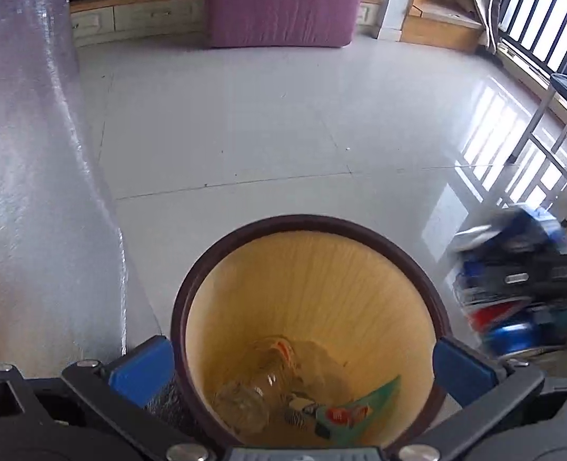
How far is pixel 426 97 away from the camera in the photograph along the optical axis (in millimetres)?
1644

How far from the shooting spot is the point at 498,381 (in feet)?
0.298

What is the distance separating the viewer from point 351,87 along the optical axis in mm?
1591

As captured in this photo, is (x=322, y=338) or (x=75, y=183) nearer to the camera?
(x=75, y=183)

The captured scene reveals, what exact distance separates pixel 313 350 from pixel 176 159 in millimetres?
843

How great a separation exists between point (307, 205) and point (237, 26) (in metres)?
1.028

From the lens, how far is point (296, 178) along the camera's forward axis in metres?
1.178

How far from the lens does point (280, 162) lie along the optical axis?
1.217 m

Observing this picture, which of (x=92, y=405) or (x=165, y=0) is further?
(x=165, y=0)

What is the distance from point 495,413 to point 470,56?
8.676ft

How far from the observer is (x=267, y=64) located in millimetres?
1639

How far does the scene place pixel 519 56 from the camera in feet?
6.721

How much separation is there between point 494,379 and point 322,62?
182.6 cm

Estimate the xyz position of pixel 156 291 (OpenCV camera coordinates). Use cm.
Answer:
(-29.8, 14.1, 88.4)

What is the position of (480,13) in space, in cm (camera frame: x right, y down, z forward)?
(124.5, -141.9, 203.1)

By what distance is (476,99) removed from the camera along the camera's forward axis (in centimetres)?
173.6

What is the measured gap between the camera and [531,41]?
1930 mm

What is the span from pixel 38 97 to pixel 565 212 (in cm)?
166.7

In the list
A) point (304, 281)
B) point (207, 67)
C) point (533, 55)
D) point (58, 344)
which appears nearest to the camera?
point (58, 344)

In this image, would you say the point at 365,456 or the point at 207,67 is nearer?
the point at 365,456

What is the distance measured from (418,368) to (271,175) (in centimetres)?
90.0

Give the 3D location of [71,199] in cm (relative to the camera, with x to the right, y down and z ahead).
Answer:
(-21.7, -3.3, 36.1)

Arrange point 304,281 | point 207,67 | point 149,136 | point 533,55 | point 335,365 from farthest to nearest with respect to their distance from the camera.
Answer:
point 533,55, point 207,67, point 149,136, point 335,365, point 304,281
